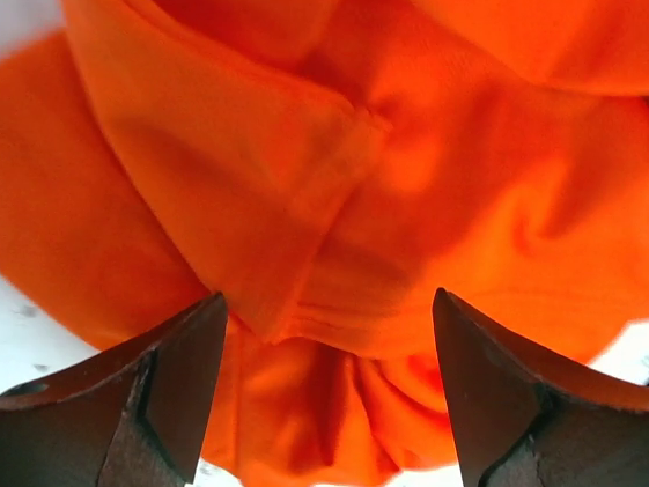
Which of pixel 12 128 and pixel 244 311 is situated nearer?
pixel 12 128

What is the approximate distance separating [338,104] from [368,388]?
108 millimetres

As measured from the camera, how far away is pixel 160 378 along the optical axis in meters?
0.094

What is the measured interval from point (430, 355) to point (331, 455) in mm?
53

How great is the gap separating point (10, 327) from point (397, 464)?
163 mm

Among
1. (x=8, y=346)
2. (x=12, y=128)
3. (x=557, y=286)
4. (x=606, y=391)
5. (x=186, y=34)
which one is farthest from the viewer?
(x=557, y=286)

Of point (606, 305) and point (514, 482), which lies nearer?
point (514, 482)

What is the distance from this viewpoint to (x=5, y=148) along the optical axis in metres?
0.116

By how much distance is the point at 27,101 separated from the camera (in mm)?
114

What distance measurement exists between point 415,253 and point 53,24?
4.94 inches

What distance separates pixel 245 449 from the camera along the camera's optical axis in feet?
0.541

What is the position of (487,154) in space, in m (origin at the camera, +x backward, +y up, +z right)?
(-0.150, 0.030, 0.055)

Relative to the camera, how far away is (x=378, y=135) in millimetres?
137

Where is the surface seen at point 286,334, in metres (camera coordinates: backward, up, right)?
(-0.162, -0.033, -0.014)

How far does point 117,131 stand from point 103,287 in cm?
4.9

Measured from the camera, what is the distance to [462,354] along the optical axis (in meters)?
0.115

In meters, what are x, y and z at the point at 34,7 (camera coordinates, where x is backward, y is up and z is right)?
(-0.118, 0.061, -0.075)

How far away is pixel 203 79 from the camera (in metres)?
0.102

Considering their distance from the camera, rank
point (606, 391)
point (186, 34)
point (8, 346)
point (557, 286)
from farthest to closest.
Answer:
point (557, 286) > point (8, 346) > point (186, 34) > point (606, 391)

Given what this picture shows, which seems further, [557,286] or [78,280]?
[557,286]

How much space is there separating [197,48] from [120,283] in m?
0.077

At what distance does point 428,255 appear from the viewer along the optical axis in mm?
156

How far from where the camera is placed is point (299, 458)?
167mm
